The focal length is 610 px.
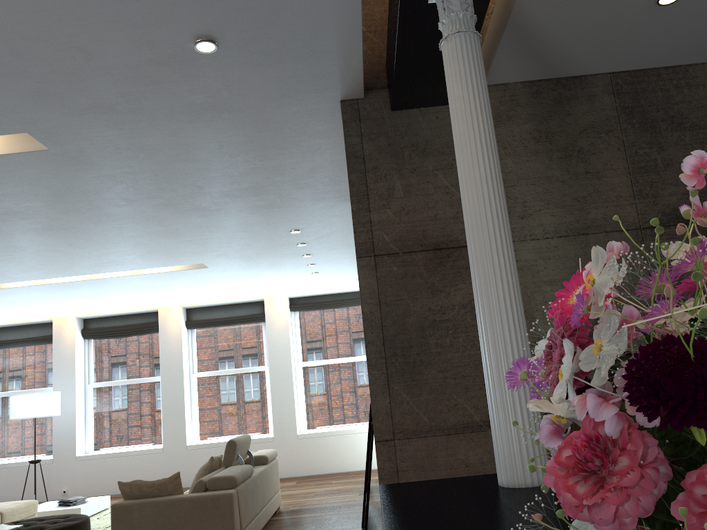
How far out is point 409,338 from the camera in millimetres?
3362

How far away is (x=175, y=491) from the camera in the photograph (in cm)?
515

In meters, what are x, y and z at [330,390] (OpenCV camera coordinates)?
(-0.40, 2.17, 10.56)

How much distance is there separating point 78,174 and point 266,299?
632cm

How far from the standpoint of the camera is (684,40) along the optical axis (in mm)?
3355

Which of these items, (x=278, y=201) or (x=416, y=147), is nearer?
(x=416, y=147)

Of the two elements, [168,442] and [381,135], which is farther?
[168,442]

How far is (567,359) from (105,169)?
4302mm

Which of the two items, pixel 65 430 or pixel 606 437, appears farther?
pixel 65 430

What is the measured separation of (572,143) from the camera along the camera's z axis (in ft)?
11.7

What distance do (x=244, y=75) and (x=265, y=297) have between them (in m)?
7.53

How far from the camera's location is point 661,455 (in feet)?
1.55

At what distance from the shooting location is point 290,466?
1001cm

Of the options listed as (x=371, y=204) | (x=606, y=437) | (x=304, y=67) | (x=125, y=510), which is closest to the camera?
(x=606, y=437)

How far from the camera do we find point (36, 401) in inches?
361

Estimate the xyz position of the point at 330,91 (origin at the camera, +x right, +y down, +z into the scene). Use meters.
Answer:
(-0.13, -1.00, 3.53)

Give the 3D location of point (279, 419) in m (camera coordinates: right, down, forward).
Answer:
(-1.22, 2.56, 10.17)

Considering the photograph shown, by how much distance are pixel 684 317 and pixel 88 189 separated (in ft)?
15.7

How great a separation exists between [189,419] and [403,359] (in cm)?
800

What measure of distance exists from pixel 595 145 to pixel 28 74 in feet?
10.1

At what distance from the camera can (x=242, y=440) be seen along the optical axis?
20.7ft

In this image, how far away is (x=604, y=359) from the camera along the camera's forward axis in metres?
0.55

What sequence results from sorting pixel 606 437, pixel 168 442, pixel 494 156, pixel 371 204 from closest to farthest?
1. pixel 606 437
2. pixel 494 156
3. pixel 371 204
4. pixel 168 442
